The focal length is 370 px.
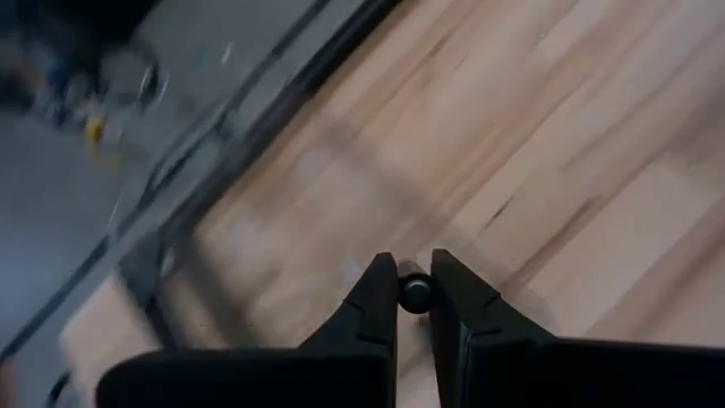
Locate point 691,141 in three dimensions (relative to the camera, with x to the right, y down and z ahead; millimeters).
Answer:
(216, -44, 240)

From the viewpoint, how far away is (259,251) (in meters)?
0.33

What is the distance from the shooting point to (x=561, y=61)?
28.3cm

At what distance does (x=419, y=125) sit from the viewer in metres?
0.31

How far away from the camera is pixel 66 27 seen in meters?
1.78

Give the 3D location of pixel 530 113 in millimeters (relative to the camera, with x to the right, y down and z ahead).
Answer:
(127, -72, 280)

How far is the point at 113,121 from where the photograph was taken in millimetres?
1731

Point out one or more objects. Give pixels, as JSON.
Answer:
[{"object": "small dark-ended battery", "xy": [416, 294]}]

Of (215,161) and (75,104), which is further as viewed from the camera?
(75,104)

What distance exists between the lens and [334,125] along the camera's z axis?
1.102 ft

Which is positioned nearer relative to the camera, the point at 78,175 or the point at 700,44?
the point at 700,44

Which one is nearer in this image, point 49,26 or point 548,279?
point 548,279

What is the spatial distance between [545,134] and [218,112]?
12.05 inches

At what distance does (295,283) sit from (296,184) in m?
0.09

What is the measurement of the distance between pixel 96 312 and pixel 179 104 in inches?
58.01

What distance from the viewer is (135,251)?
0.34 meters

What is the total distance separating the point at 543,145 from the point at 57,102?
2.33 meters

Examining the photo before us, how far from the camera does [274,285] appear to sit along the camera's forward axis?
0.31 metres
